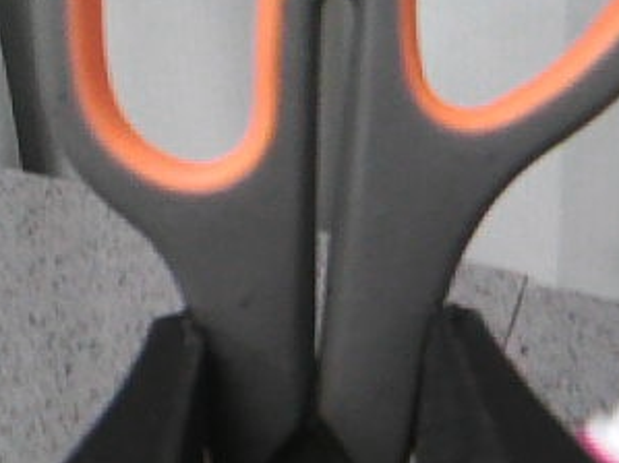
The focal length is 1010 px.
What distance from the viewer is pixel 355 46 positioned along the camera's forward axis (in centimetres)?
12.4

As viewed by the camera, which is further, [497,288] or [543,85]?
[497,288]

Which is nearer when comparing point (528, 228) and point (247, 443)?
point (247, 443)

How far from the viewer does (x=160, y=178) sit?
12.2 centimetres

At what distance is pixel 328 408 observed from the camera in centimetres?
12.6

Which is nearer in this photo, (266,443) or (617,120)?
(266,443)

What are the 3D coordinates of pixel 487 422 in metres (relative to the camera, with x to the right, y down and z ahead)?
(0.015, 0.016, 0.089)

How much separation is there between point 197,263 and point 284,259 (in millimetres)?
10

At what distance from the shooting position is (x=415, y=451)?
113 mm

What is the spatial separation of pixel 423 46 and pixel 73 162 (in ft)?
0.767

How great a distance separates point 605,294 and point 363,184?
0.253 metres

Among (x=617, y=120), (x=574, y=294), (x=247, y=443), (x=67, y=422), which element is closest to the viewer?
(x=247, y=443)

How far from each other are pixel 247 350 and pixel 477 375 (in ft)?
0.112

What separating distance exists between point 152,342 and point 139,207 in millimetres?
21

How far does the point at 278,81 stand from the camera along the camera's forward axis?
12.3cm

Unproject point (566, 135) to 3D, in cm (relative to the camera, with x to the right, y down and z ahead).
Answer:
(3.5, -1.3, 13.7)

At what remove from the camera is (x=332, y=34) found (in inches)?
4.92

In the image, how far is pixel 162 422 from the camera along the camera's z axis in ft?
0.297

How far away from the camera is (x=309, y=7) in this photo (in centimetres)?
12.1

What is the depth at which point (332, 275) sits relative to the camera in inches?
5.03

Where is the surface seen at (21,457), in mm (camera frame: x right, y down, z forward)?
(-79, 62, 290)

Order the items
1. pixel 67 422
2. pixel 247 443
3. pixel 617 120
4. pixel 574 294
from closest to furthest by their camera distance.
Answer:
pixel 247 443, pixel 67 422, pixel 617 120, pixel 574 294

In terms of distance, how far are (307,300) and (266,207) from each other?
0.041ft
